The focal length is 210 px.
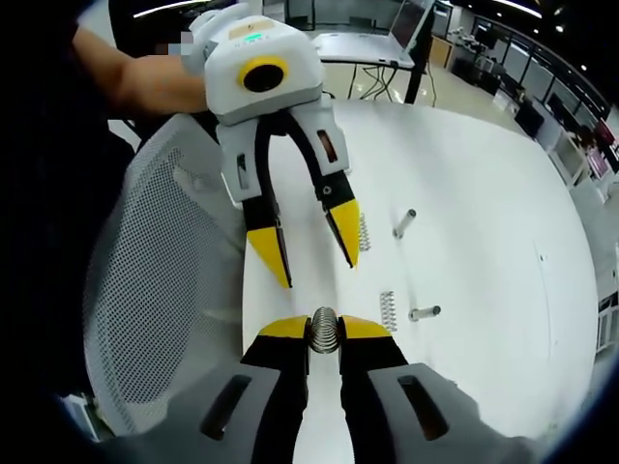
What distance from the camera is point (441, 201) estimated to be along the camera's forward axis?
0.303m

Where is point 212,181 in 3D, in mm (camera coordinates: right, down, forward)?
(-157, -73, 275)

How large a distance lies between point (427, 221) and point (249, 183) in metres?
0.266

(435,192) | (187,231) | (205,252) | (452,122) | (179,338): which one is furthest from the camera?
(452,122)

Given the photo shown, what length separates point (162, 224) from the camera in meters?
0.190

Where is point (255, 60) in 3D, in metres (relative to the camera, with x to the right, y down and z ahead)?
(-0.030, -0.083, 0.072)

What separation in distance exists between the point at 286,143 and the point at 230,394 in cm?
39.6

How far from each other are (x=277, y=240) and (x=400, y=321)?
0.617 feet

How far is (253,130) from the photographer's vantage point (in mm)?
128

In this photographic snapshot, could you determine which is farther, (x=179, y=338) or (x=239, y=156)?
(x=179, y=338)

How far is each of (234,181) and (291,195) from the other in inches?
7.21

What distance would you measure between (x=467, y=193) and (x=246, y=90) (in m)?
0.395

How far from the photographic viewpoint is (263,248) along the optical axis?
0.137 metres

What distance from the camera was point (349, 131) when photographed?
1.273ft

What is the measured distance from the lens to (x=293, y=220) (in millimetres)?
291

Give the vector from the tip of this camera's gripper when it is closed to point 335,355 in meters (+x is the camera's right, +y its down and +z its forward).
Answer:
(0.017, 0.085, 0.081)

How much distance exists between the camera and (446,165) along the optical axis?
1.132 feet

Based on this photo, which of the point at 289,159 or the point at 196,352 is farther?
the point at 289,159

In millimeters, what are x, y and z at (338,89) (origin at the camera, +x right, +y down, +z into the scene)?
(226, -1511, 1840)

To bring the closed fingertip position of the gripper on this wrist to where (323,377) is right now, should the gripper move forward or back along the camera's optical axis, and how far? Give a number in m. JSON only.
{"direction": "forward", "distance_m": 0.068}

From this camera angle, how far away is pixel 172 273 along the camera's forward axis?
19.8 cm

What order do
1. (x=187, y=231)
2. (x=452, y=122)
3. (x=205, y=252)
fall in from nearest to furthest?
(x=187, y=231), (x=205, y=252), (x=452, y=122)

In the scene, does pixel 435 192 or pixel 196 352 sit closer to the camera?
pixel 196 352

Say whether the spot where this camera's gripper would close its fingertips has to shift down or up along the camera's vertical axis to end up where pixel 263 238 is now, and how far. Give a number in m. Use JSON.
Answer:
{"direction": "up", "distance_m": 0.056}

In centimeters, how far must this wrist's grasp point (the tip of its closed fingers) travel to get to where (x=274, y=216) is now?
7.9

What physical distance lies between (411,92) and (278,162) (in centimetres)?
51.3

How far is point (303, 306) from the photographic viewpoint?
235mm
